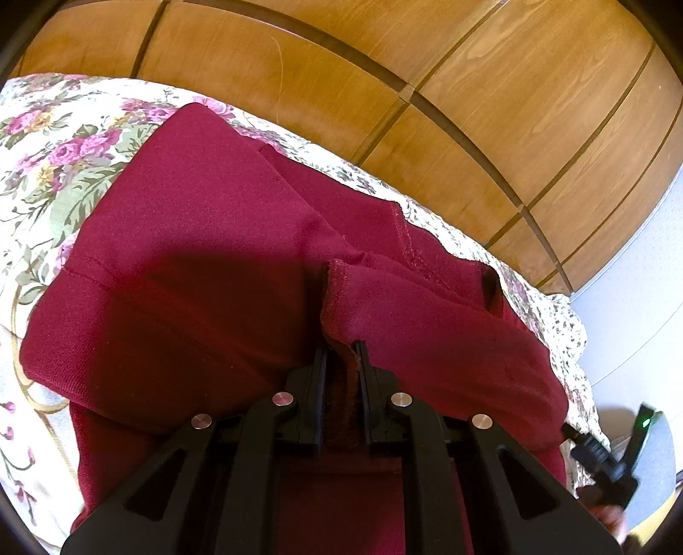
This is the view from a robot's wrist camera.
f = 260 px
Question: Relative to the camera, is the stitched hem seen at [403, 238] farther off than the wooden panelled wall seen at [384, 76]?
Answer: No

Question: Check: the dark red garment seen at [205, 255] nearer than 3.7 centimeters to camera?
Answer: No

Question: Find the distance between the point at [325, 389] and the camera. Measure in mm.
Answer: Approximately 87 millimeters

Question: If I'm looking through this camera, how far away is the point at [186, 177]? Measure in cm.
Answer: Approximately 9.7 centimeters

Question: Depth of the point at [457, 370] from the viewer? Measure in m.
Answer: Approximately 0.151 meters

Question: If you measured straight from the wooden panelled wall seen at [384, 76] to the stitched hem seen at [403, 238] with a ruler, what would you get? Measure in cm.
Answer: Approximately 27.0 centimeters

